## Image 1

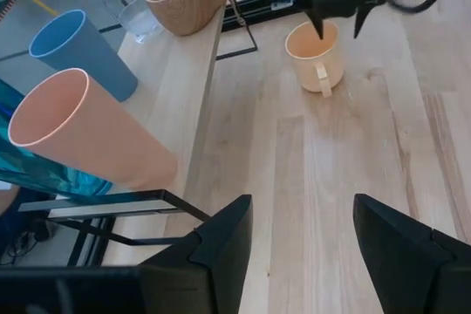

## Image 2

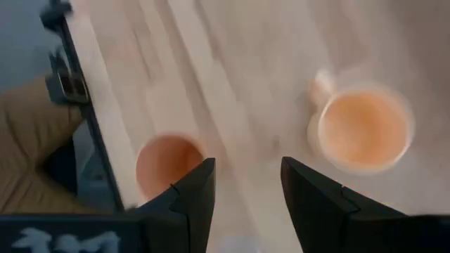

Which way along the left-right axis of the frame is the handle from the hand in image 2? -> right
